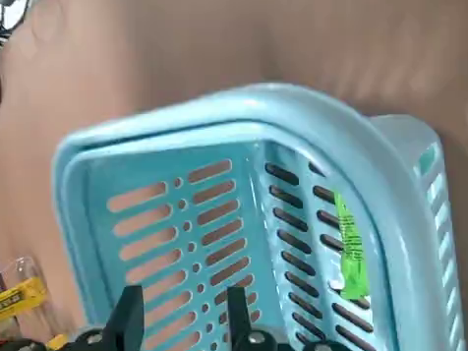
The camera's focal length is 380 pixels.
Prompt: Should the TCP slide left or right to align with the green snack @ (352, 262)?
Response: right

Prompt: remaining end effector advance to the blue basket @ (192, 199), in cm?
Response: 17.0 centimetres

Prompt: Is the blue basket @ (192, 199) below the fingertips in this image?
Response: no

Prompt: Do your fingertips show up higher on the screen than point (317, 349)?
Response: yes

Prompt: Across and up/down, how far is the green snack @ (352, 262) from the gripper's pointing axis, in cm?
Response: right by 11.6 centimetres; down by 2.7 centimetres

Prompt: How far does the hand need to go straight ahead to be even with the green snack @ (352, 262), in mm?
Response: 121 millimetres

